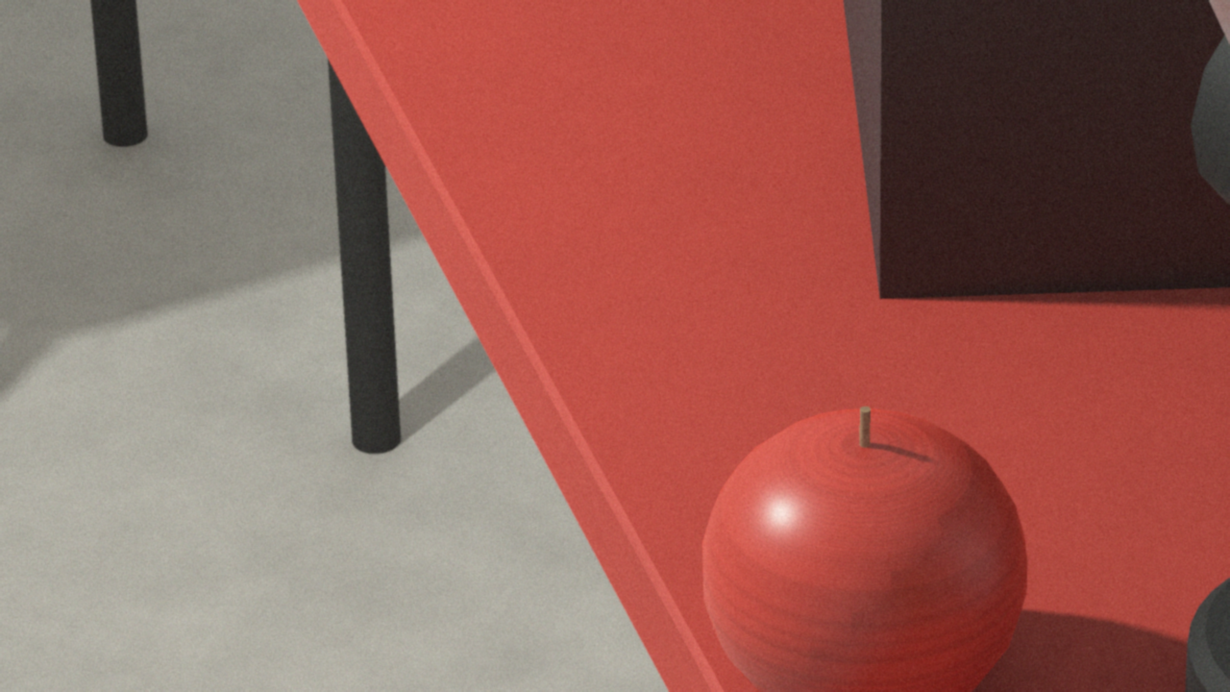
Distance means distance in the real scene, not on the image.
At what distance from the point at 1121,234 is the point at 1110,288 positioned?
0.059 feet

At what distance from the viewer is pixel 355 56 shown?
59.99 inches

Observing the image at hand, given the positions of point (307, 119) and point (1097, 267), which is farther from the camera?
point (307, 119)

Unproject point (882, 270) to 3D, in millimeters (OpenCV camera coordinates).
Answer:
(73, -21, 1387)

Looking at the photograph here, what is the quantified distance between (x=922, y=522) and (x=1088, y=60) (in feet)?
0.674

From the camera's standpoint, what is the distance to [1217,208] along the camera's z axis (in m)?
1.378

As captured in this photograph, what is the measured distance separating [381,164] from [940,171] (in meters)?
1.416

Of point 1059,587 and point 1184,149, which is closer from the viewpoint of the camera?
point 1059,587

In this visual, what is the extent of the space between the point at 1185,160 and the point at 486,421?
1.541 meters

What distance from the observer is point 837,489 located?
119.5 cm

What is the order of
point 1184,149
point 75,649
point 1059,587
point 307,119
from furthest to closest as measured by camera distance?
1. point 307,119
2. point 75,649
3. point 1184,149
4. point 1059,587

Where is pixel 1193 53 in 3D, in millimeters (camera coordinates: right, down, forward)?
(154, -78, 1351)

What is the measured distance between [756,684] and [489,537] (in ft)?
5.188

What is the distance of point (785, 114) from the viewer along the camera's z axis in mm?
1475

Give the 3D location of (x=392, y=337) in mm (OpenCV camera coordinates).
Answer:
(-124, -5, 2832)

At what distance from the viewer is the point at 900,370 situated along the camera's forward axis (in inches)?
53.65

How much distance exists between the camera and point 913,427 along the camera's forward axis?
121.6cm

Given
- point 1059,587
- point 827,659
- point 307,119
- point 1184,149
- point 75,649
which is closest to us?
point 827,659

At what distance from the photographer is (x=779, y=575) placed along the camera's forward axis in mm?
1194

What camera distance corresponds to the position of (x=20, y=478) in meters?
2.855

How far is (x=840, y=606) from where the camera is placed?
1.189 meters

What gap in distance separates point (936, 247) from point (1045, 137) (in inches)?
1.75
